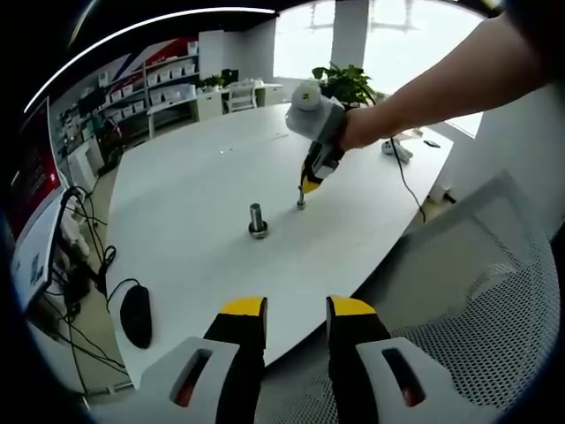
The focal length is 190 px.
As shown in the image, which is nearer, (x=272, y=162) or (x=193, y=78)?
(x=272, y=162)

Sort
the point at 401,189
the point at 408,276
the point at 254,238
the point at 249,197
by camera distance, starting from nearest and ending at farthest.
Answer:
1. the point at 408,276
2. the point at 254,238
3. the point at 249,197
4. the point at 401,189

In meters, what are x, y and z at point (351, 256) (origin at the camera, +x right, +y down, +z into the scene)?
(0.111, 0.078, 0.326)

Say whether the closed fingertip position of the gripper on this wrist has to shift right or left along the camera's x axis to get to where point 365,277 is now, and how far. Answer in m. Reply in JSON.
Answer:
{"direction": "right", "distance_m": 0.131}

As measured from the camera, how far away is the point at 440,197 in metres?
1.621

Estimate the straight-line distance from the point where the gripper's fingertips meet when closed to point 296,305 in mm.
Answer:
162

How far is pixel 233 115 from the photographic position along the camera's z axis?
41.07 inches

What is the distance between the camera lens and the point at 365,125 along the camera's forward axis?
0.231 m

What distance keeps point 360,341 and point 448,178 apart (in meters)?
2.346

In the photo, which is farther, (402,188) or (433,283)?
(402,188)

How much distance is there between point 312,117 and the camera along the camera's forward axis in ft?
0.750

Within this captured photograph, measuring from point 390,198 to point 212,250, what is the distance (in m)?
0.456

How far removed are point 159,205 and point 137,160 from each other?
503 millimetres

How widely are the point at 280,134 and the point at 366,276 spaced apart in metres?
0.667

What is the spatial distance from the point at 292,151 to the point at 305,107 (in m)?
0.419

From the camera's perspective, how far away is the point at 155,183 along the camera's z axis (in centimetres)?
48.3

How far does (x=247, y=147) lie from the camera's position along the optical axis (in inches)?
25.80

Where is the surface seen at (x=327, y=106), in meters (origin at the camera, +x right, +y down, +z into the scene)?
(0.049, -0.146, 0.220)

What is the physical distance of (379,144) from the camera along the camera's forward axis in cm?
75.4

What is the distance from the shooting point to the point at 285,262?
315mm

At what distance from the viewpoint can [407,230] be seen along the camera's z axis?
379 mm

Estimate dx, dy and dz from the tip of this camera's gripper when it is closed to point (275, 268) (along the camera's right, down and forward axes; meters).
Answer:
(-0.024, 0.041, 0.182)

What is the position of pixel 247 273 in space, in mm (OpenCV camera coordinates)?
(-74, 99, 296)

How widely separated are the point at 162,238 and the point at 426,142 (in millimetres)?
1406

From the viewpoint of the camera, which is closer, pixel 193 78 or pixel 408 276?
pixel 408 276

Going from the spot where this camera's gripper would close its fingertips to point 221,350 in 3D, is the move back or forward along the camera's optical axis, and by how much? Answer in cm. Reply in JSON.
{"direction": "back", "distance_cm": 7.4}

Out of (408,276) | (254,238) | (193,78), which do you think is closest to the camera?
(408,276)
